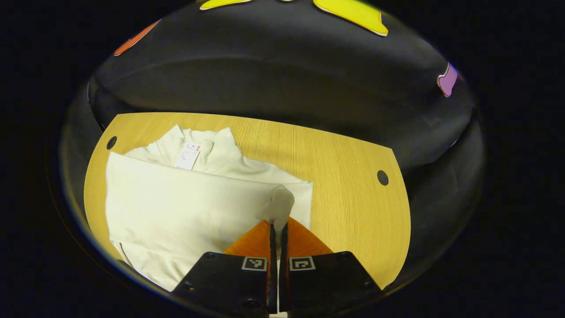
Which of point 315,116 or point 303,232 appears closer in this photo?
point 303,232

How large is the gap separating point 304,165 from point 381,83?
28.9 cm

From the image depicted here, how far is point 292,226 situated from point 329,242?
0.583ft

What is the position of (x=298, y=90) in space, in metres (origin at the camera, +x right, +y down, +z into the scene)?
(0.038, -0.179, 0.273)

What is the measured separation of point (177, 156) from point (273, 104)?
0.261m

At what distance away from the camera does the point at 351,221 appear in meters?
0.267

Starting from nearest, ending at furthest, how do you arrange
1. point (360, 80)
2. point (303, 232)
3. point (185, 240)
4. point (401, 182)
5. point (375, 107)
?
point (303, 232), point (185, 240), point (360, 80), point (375, 107), point (401, 182)

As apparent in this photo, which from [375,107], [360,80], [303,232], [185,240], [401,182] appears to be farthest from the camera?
[401,182]

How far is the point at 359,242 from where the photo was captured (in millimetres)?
243

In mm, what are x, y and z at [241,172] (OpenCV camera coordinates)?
(-77, 22, 263)

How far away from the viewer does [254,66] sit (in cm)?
21.2

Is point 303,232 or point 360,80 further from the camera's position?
point 360,80

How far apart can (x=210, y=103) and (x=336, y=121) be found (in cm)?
33.8

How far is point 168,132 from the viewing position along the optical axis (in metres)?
0.256

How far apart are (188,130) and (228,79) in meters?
0.165

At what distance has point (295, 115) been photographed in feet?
1.137

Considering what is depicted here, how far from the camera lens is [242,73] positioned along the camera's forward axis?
0.228 metres

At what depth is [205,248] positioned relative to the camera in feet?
0.531

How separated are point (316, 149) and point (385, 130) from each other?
0.255 meters

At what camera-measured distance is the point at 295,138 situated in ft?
1.180

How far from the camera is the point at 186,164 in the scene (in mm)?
244

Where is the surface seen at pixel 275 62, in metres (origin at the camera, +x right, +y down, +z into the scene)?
(-0.011, -0.217, 0.204)

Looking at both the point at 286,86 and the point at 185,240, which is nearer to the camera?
the point at 185,240
